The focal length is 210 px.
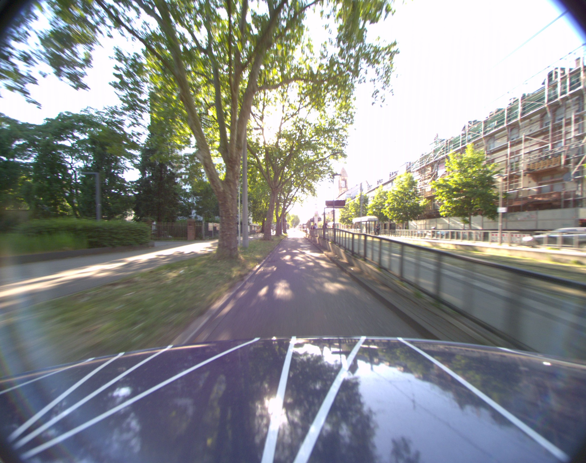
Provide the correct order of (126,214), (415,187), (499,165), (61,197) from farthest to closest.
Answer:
1. (415,187)
2. (499,165)
3. (126,214)
4. (61,197)

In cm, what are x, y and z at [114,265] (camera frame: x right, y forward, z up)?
(-700, 802, -122)

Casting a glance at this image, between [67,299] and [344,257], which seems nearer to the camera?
[67,299]

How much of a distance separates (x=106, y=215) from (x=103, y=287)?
15413 millimetres

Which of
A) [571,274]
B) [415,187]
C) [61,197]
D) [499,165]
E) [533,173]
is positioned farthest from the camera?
[415,187]

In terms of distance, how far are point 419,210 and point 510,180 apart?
1458 centimetres

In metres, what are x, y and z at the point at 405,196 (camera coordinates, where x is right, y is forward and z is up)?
(23.16, 42.68, 7.72)

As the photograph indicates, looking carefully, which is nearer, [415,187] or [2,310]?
[2,310]

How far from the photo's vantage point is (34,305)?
13.2 feet

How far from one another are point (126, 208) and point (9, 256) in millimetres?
12491

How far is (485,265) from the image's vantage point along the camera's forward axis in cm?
837

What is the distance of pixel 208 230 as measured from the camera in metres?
27.6

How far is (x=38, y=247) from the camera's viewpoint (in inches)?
313

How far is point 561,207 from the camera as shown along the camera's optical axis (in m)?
21.3

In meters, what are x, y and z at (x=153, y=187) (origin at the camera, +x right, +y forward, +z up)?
(-14.84, 21.67, 4.81)

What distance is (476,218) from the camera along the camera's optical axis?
95.7 feet

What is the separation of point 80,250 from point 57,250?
841 millimetres

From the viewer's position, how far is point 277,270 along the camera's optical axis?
883cm

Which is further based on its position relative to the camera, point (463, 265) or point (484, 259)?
point (484, 259)

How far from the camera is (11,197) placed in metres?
16.1

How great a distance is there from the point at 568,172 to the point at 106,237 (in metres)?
39.2

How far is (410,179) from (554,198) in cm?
2208

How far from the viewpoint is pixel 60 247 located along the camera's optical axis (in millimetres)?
8510
